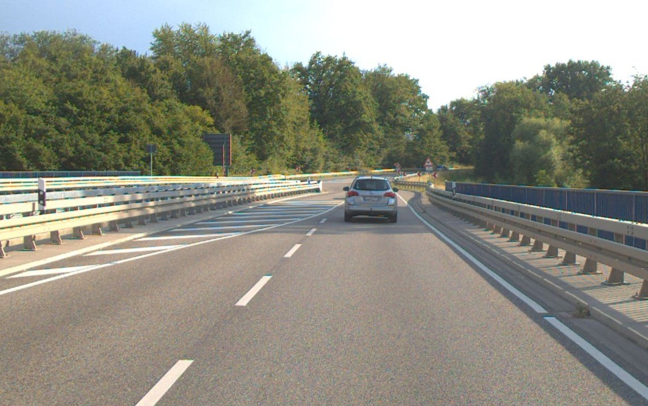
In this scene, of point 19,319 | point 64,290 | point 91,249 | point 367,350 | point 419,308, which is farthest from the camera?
point 91,249

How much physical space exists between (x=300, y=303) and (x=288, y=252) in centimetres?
683

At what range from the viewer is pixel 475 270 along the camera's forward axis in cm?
1449

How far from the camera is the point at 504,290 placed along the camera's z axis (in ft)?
39.0

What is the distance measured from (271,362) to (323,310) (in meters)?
2.88

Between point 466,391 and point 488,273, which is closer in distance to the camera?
point 466,391

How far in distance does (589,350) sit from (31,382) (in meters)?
4.60

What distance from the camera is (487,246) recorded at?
18.4m

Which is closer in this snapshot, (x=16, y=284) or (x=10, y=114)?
(x=16, y=284)

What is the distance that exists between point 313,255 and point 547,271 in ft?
16.4

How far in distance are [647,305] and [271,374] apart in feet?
16.1

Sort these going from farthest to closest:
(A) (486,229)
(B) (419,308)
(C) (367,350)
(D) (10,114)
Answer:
(D) (10,114) > (A) (486,229) > (B) (419,308) > (C) (367,350)

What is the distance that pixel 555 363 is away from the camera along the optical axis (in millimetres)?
7162

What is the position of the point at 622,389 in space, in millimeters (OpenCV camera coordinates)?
(2192, 1304, 6334)

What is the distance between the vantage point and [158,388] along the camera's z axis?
6.35 metres

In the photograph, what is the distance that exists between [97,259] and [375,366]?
378 inches

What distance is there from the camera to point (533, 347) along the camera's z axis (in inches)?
313

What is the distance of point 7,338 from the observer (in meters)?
8.30

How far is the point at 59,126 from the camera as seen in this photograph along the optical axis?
79.9m

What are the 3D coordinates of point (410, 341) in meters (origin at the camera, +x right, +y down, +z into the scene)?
(0.81, 1.23, 8.18)

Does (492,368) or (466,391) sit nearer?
(466,391)

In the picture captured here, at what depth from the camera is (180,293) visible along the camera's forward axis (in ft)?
37.5

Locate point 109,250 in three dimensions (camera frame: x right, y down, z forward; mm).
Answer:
(-4187, 876, 17533)
